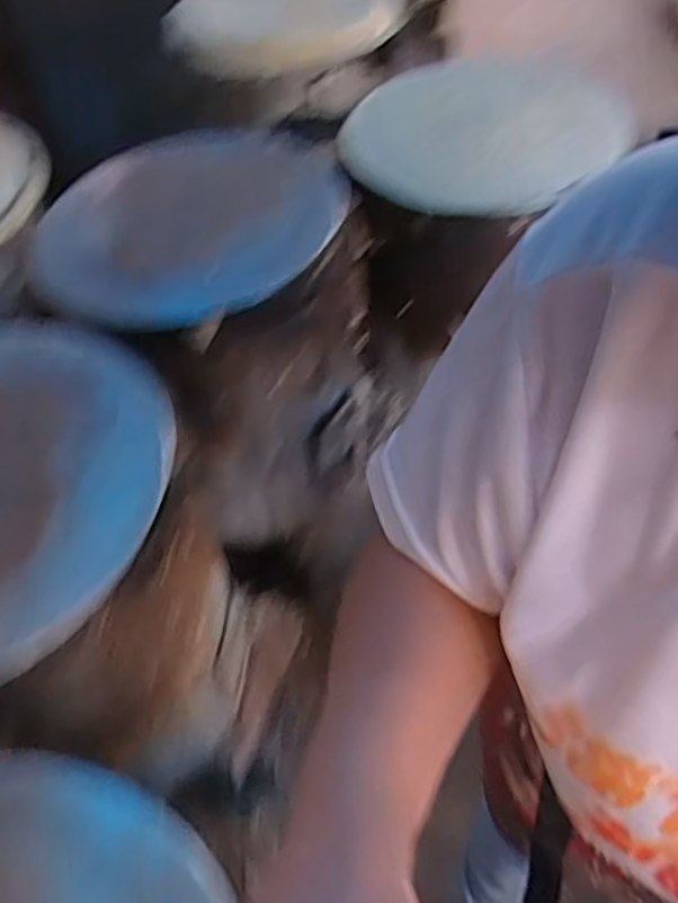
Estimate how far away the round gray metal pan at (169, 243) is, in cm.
86.9
